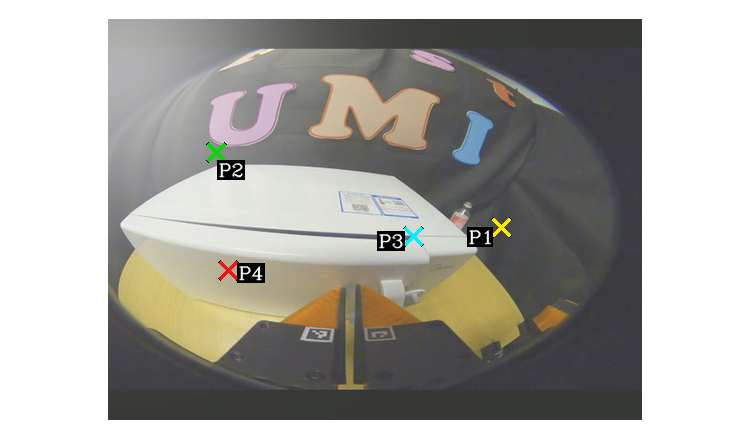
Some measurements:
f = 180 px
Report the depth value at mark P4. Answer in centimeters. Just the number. 10.4
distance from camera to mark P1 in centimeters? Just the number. 67.5
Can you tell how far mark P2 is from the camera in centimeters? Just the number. 35.1
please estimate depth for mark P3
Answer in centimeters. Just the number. 16.3
